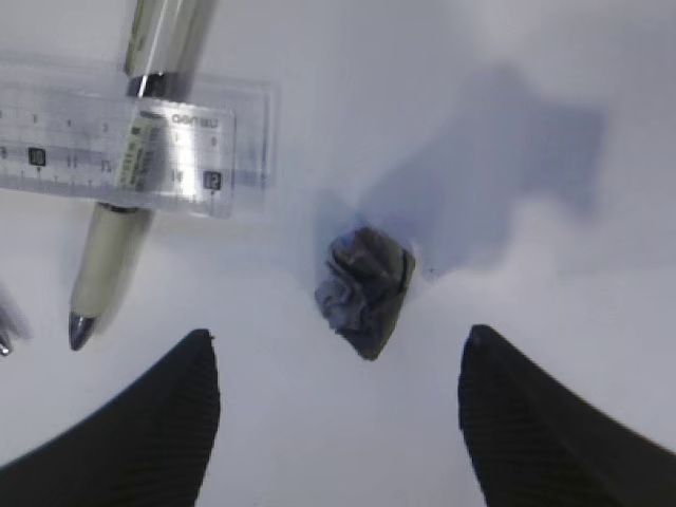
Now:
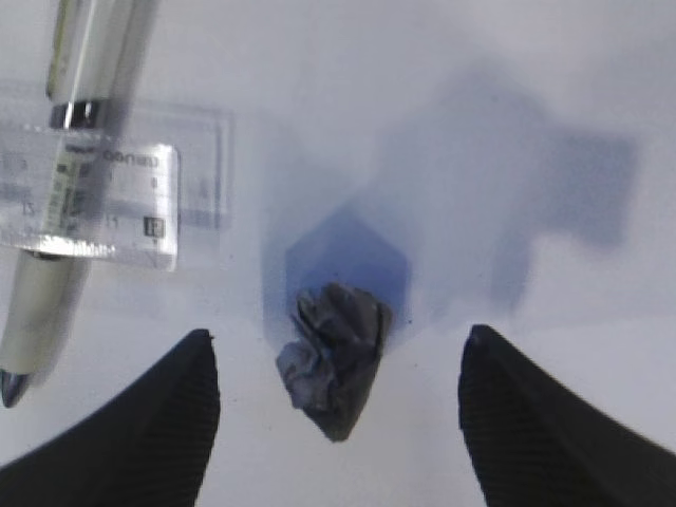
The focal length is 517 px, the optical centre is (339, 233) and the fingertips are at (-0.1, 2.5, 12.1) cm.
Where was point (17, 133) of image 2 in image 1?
[100, 102]
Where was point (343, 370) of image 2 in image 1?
[373, 300]
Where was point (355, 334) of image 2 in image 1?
[384, 269]
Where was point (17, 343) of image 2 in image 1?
[86, 288]
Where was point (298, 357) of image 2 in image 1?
[333, 291]
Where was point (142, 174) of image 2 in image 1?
[203, 134]
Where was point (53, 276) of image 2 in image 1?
[122, 226]
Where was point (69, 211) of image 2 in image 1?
[139, 169]
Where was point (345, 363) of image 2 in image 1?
[375, 295]
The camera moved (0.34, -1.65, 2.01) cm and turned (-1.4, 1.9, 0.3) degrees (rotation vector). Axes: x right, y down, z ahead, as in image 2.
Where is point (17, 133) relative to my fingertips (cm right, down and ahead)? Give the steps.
Match in image 1: (100, 102)
Lens distortion: small
Without the rotation = (100, 102) rotated by (1.4, -1.9, -0.3) degrees = (76, 88)
Parallax in x = 76 - 17 = 59 px
Pixels from centre = 76 - 339 = -263 px
Depth = (focal length × move right - pixels from centre × move ahead) / parallax = (517 × 0.34 - (-263) × 2.01) / 59 = (175.78 - (-528.63)) / 59 = 704.41 / 59 = 11.9 cm
Right of the camera = (x - centre x) × depth / focal length = (17 - 339) × 11.9 / 517 = -7.4 cm
Down from the camera = (y - centre y) × depth / focal length = (133 - 233) × 11.9 / 517 = -2.3 cm
From the fingertips = (right, down, depth) - fingertips = (-7.4, -2.3, 11.9) - (-0.1, 2.5, 12.1) = (-7.3, -4.8, -0.2) cm
Would closing now pinch that exact spot? no
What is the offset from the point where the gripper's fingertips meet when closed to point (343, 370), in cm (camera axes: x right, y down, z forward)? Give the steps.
Match in image 1: (373, 300)
Lens distortion: small
Without the rotation = (373, 300) rotated by (1.4, -1.9, -0.3) degrees = (356, 287)
Parallax in y = 287 - 370 = -83 px
Pixels from centre = 287 - 233 = 54 px
Depth = (focal length × move down - pixels from centre × move ahead) / parallax = (517 × (-1.65) - 54 × 2.01) / (-83) = (-853.05 - 108.54) / (-83) = -961.59 / (-83) = 11.6 cm
Right of the camera = (x - centre x) × depth / focal length = (343 - 339) × 11.6 / 517 = 0.1 cm
Down from the camera = (y - centre y) × depth / focal length = (370 - 233) × 11.6 / 517 = 3.1 cm
From the fingertips = (right, down, depth) - fingertips = (0.1, 3.1, 11.6) - (-0.1, 2.5, 12.1) = (0.2, 0.6, -0.5) cm
Would closing now pinch that exact spot? yes
